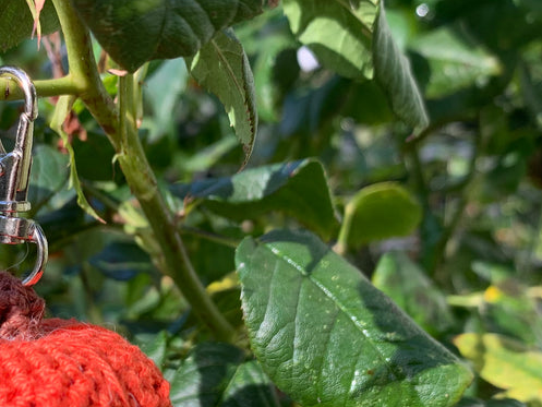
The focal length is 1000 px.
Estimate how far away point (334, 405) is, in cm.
17.3
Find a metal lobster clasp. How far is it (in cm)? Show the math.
Pixel: (10, 177)
Edges: (5, 67), (22, 283)
Size in pixels = sqrt((22 - 5)**2 + (283 - 67)**2) = 217 px
Actual size ~ 3.7 cm
Depth = focal length * actual size / size in pixels = 1000 * 3.7 / 217 = 17.1 cm
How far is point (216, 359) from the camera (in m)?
0.20
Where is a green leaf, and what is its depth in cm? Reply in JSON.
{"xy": [342, 340], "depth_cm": 17.7}
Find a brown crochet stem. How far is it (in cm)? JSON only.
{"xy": [8, 310], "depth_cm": 16.9}
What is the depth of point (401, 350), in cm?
17.6
